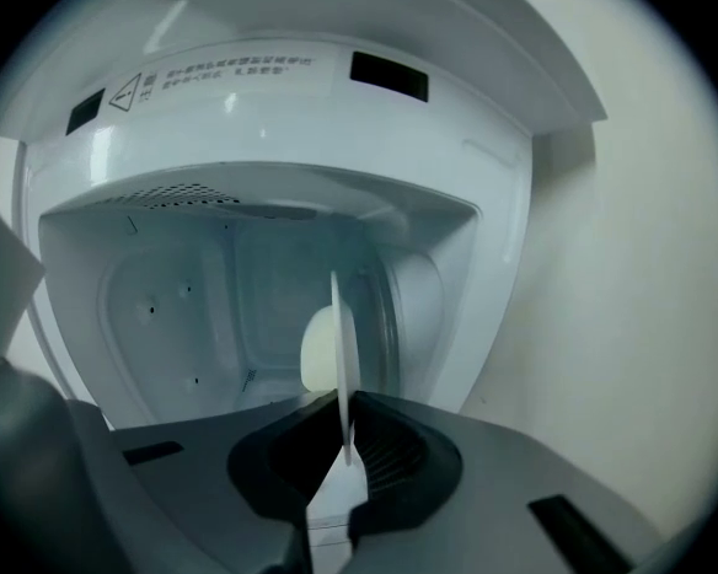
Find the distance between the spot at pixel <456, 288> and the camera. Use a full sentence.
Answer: The range from the camera to the spot at pixel <456, 288> is 7.4 cm.
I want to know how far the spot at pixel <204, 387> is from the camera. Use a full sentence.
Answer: Measured from the camera, the spot at pixel <204, 387> is 18.4 cm away.
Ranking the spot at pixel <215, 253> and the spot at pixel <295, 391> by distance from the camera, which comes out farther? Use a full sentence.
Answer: In this photo, of the spot at pixel <215, 253> and the spot at pixel <295, 391>, the more distant one is the spot at pixel <295, 391>.
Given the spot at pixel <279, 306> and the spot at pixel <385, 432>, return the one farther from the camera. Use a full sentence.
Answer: Of the spot at pixel <279, 306> and the spot at pixel <385, 432>, the one with the larger depth is the spot at pixel <279, 306>.
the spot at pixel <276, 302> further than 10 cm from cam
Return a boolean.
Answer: True
